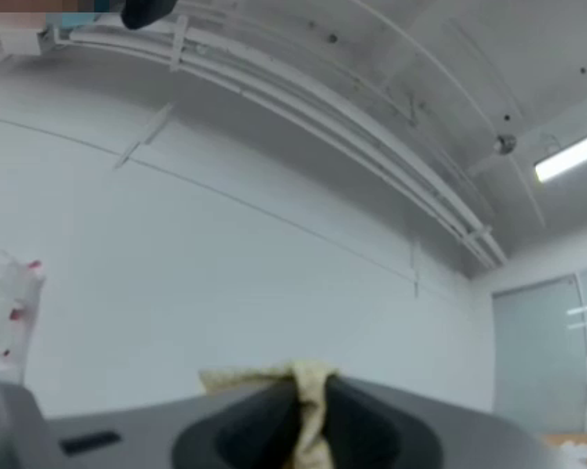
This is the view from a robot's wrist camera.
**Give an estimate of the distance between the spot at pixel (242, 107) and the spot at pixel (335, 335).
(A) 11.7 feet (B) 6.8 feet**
B

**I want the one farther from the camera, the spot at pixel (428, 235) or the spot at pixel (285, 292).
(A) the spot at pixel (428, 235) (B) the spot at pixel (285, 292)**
A

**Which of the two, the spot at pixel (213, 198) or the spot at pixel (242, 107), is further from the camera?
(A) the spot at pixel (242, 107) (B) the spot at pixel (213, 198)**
A

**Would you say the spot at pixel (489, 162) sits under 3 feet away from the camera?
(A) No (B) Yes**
A

